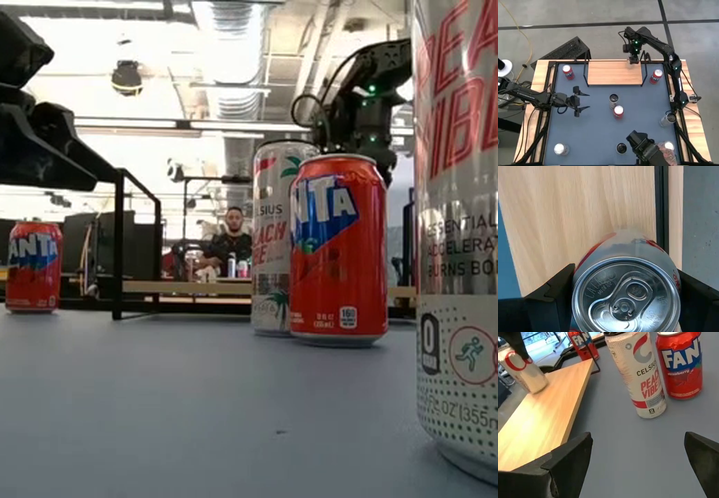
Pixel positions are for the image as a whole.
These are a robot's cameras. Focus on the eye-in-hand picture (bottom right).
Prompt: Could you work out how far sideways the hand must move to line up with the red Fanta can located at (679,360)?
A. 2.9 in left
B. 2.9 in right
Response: B. 2.9 in right

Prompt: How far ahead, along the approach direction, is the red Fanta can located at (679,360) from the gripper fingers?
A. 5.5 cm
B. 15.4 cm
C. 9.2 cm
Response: B. 15.4 cm

